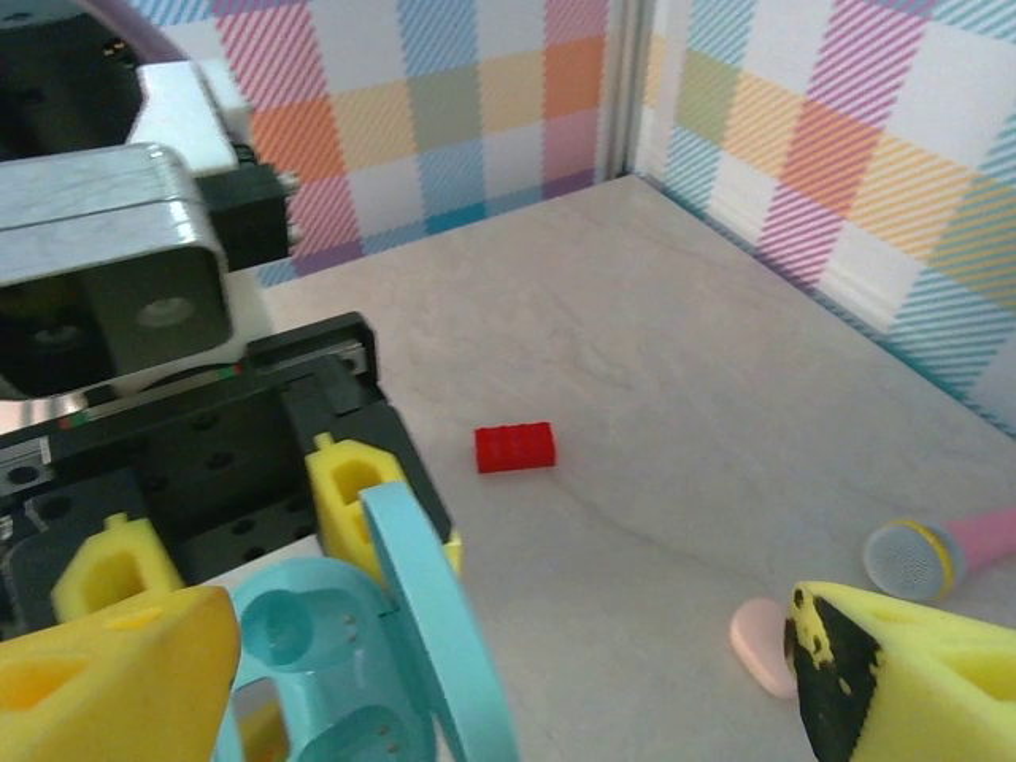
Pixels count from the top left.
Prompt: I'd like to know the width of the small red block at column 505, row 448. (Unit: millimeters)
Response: Around 34 mm, I'd say.

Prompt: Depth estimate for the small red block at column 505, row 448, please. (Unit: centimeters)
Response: It's roughly 49.6 cm from the lens.

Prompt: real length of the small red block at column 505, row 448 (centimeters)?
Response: It's 6.2 cm long.

